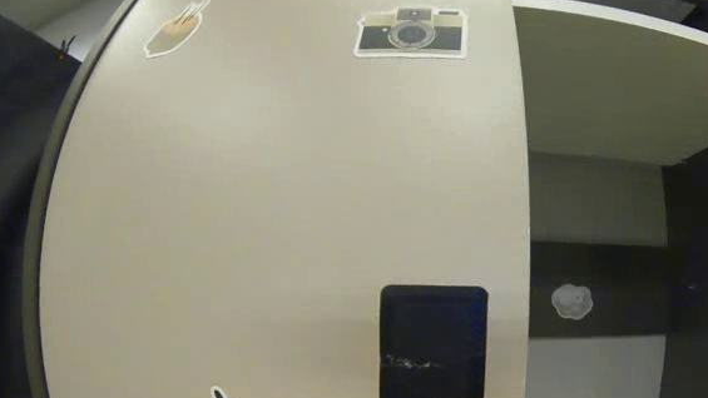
The camera sees point (498, 70) at a depth of 0.171 meters.
Measured from the camera, the farther of point (702, 302) and point (644, 74) is point (702, 302).
Point (209, 79) appears at a camera distance of 0.195 meters.
The real-world distance between point (498, 70) and the shelves at (632, 78) is approximately 0.136 meters.
When the shelves at (632, 78) and point (370, 203) are compared by distance to the camera, the closer is point (370, 203).
In the real scene, point (516, 118) and point (702, 302) are separated by 0.349 meters, point to point.
